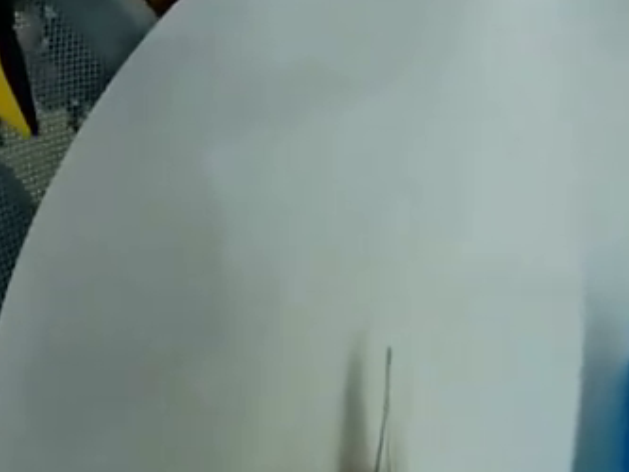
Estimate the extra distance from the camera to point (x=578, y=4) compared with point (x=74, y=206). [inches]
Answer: 3.4 inches
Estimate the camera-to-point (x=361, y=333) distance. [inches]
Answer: 5.2 inches
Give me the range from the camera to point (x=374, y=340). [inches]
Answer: 5.2 inches
